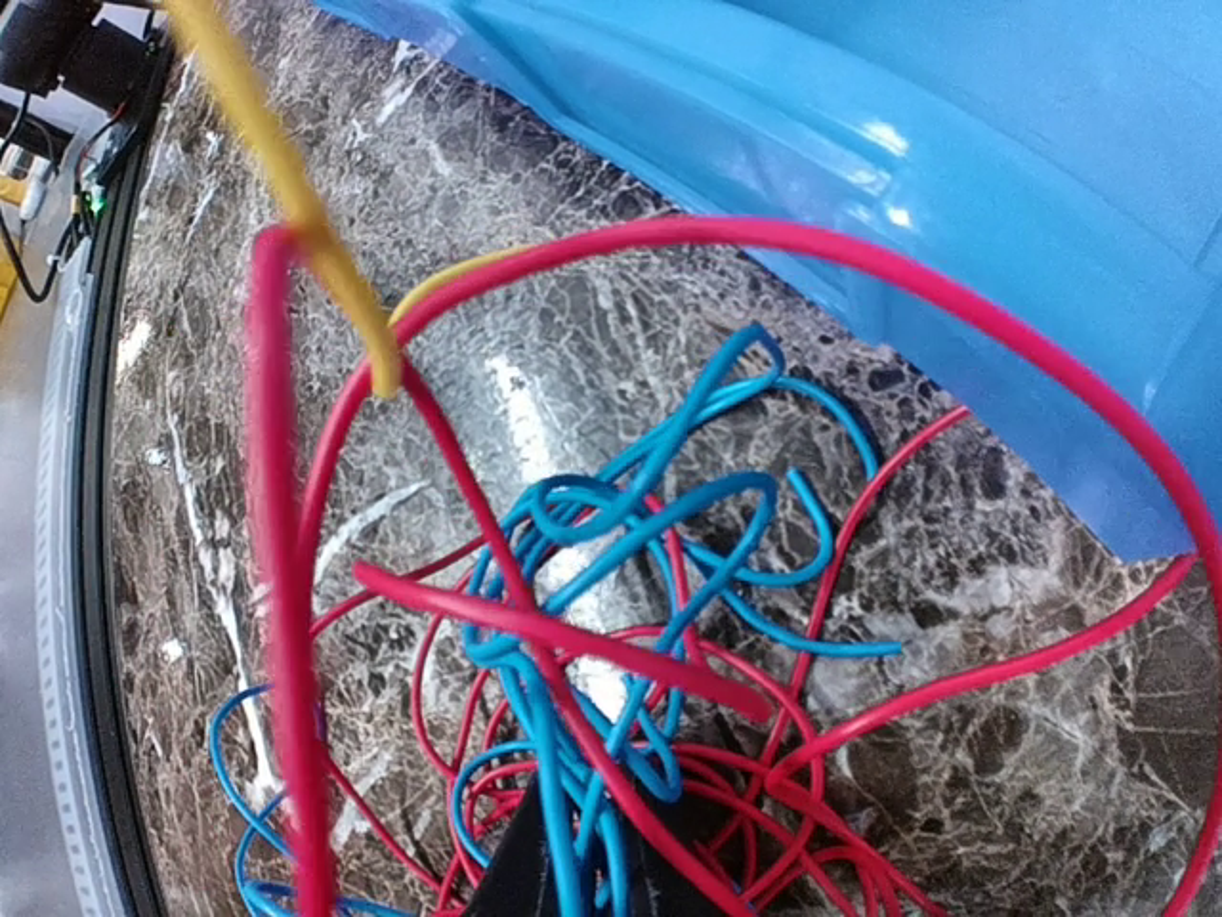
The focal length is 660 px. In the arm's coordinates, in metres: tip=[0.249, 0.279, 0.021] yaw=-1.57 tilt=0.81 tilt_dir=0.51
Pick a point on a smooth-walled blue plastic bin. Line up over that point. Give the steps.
Smooth-walled blue plastic bin: pixel (986, 100)
Going straight down, the gripper lands at: (624, 778)
Offset right in the image ≈ 0.076 m
Offset up in the image ≈ 0.112 m
Image right, in the arm's axes = (cos(yaw), sin(yaw)) = (cos(-1.57), sin(-1.57)) = (0.001, -1.000)
Image up, in the arm's axes = (-sin(yaw), cos(yaw)) = (1.000, 0.001)
Move = offset right * image right + offset up * image up = 0.076 * (0.001, -1.000) + 0.112 * (1.000, 0.001) = (0.112, -0.076) m
Goal = tip + move = (0.249, 0.279) + (0.112, -0.076) = (0.361, 0.203) m
Length of the move = sqrt(0.112^2 + (-0.076)^2) = 0.135 m
Lined up before the move (within 0.02 m)? 0.135 >= 0.02, so no
